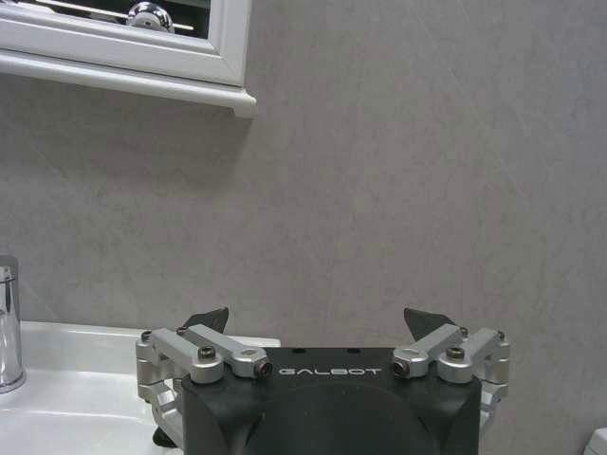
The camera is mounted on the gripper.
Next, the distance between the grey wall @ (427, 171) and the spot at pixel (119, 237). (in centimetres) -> 53.4 cm
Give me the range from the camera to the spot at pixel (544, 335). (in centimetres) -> 75.0 cm
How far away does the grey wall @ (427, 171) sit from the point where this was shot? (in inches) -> 25.8 in
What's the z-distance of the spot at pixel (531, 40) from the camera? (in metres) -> 0.642 m
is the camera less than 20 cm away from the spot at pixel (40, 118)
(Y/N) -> N
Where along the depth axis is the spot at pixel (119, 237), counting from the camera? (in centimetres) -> 59.9 cm
